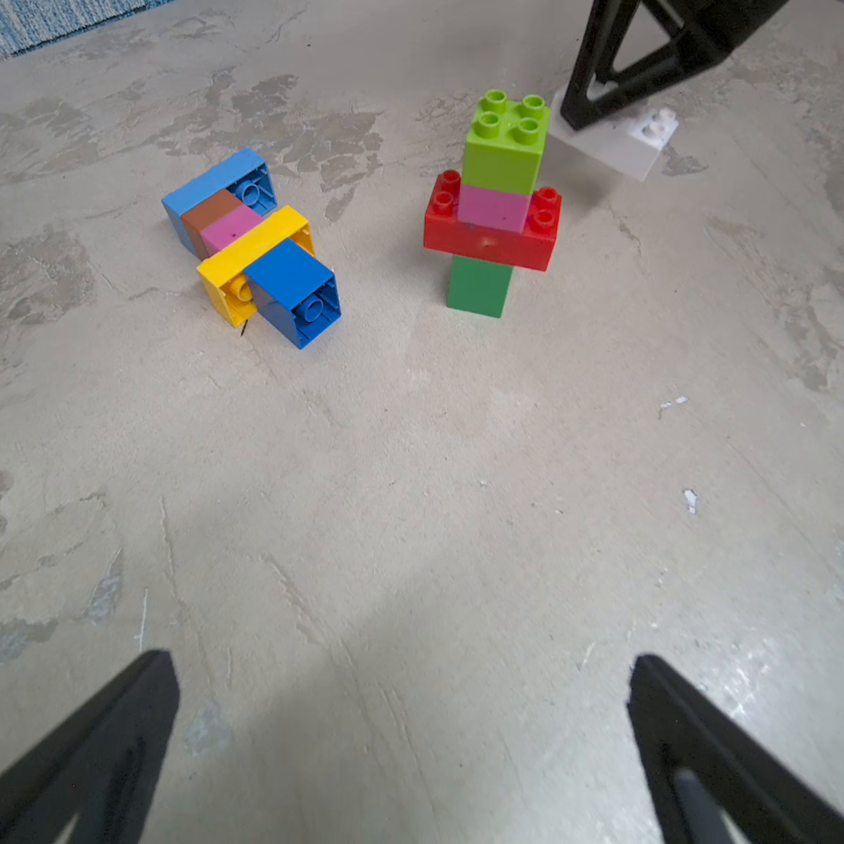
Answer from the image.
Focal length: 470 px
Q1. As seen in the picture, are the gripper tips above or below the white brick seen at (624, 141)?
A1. In the picture, the gripper tips are below the white brick seen at (624, 141).

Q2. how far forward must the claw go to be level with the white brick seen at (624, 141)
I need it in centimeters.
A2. Still 23.7 cm.

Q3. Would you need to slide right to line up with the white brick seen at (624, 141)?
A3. Yes

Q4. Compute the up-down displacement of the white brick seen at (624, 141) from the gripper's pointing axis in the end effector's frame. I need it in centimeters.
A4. Offset is 9.4 cm up.

